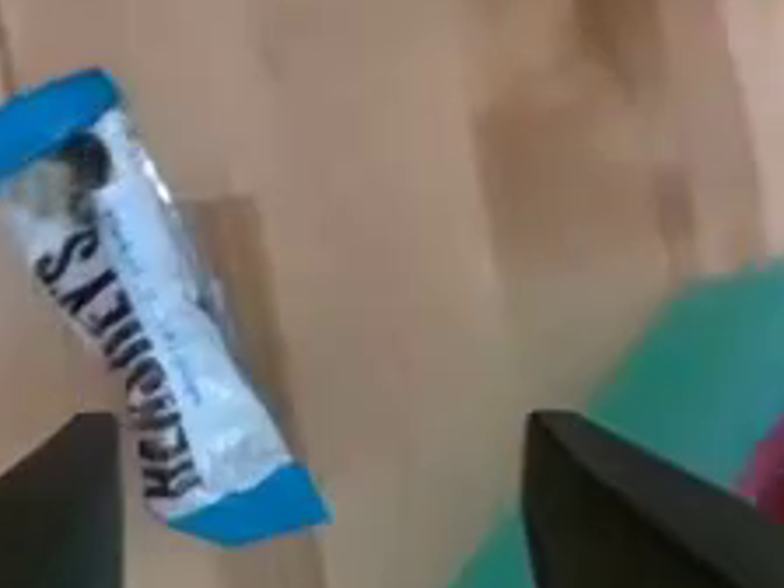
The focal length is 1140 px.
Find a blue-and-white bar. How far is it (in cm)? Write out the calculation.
Location: (141, 362)
Edges: (14, 95), (236, 543)
Apparent size = √((236 - 14)² + (543 - 95)²) = 500 px
Physical size ≈ 9.0 cm
Distance from the camera = focal length · physical size / apparent size = 1140 · 9.0 / 500 = 20.5 cm
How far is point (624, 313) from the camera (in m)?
0.23
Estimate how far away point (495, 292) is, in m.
0.22
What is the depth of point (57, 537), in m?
0.08
